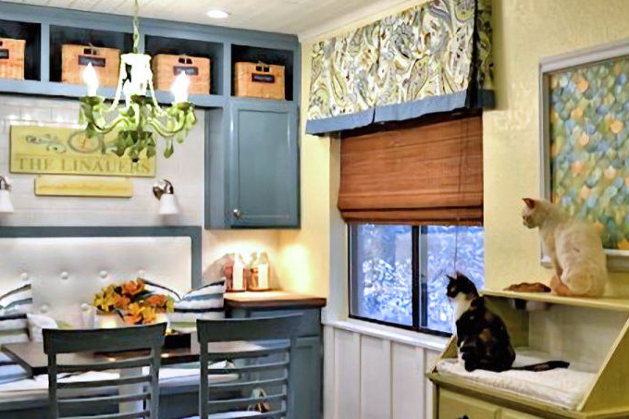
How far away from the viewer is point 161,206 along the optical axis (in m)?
5.53

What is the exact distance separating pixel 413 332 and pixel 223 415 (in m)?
1.03

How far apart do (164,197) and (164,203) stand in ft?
0.13

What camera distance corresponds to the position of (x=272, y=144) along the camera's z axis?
5.55 metres

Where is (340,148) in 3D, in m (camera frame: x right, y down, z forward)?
(0.15, -0.35, 5.26)

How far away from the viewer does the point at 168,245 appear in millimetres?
5587

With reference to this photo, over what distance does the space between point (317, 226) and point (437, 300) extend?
3.90 feet

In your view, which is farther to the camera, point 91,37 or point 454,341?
point 91,37

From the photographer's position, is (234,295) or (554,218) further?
(234,295)

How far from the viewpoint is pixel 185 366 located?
5.20 metres

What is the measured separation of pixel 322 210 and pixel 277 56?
1104 mm

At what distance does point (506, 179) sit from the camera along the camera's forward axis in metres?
3.77

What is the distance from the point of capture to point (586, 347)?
3239 mm

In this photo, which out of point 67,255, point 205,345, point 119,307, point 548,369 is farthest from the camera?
point 67,255

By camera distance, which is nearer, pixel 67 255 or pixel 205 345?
pixel 205 345

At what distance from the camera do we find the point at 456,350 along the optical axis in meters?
3.45

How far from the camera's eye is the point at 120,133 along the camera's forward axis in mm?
4271

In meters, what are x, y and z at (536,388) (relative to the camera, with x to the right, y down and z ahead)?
(0.72, 0.58, 2.88)

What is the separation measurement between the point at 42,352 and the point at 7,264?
1.30m

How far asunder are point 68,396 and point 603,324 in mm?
2603

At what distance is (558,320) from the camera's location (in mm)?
3378

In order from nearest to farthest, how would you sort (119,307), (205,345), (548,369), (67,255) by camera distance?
1. (548,369)
2. (205,345)
3. (119,307)
4. (67,255)

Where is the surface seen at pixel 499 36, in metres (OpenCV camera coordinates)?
(0.78, -0.72, 3.82)
